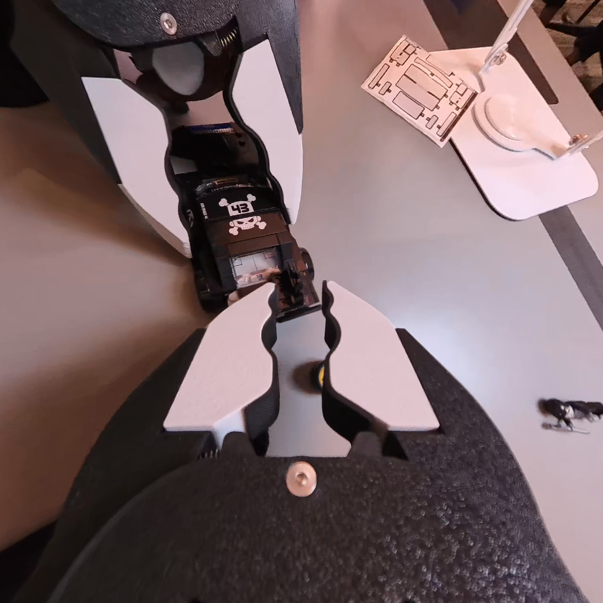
- What's the distance from my viewpoint to the surface at (586, 432)? Reply in plain English.
- Somewhere near 19.7 cm.
- how far away is the surface at (100, 291) from the surface at (586, 432)
Reply in plain English.
- About 37.4 cm apart.
- Of the surface at (243, 55) and the surface at (520, 61), which has the smaller depth? Reply in plain English.
- The surface at (243, 55) sits closer.
- Estimate how far from the lens the surface at (370, 288) is. Reply in plain English.
- Roughly 20.7 cm from the viewpoint.
